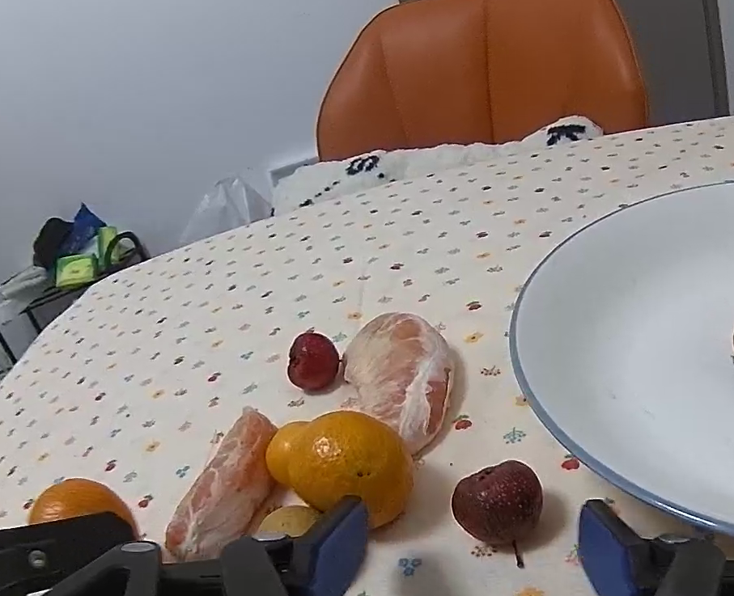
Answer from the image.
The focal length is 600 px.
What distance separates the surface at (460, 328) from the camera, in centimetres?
Roughly 27.5 centimetres.
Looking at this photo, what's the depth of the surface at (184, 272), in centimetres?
About 49.5 centimetres.
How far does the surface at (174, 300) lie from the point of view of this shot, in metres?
It's 0.443 metres away.
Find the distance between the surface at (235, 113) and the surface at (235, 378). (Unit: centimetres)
roughly 156.4 centimetres
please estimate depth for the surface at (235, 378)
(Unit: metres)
0.306 metres or so.
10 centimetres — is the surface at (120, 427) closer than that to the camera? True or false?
False.
